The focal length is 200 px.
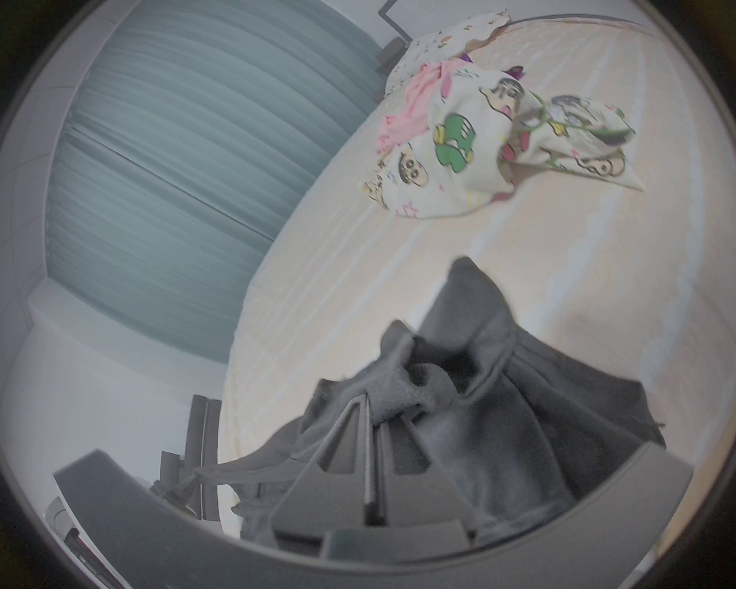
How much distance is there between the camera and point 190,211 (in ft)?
3.672

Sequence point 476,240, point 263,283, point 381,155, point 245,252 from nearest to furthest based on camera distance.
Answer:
point 476,240 → point 381,155 → point 263,283 → point 245,252

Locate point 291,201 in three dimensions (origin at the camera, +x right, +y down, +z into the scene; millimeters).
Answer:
(-573, -704, 1358)

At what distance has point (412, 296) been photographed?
194 millimetres

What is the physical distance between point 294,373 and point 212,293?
1827 mm

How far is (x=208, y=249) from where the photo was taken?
4.388 feet

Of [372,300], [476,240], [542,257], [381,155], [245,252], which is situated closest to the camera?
[542,257]

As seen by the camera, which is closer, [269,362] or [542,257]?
[542,257]

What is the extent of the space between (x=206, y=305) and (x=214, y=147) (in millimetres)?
1374

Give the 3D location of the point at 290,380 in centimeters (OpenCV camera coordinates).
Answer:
(-12.4, 13.9, 29.5)

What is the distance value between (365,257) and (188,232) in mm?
1733

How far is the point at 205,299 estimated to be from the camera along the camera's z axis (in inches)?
61.39

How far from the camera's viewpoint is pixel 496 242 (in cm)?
14.8

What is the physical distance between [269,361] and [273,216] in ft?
4.363

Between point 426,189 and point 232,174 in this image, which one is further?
point 232,174

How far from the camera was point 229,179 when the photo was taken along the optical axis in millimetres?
1113

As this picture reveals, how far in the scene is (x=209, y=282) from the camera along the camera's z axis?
4.887 feet

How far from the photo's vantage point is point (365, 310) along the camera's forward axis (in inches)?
9.29

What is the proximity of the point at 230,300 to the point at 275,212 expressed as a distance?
95.2 centimetres

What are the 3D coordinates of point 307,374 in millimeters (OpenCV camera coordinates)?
(-86, 114, 267)

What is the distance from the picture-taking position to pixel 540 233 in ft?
0.395

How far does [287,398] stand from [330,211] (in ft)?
1.490

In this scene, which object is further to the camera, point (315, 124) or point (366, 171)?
point (315, 124)
